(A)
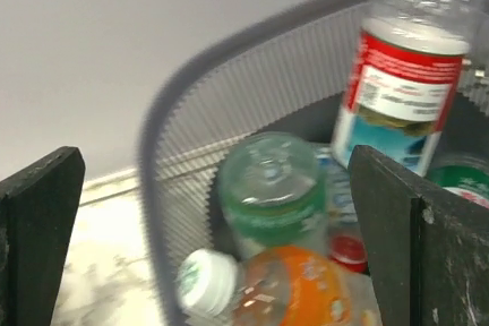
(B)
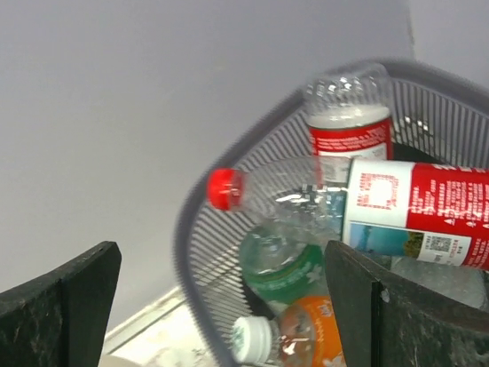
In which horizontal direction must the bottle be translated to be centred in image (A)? Left
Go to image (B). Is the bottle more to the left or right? Right
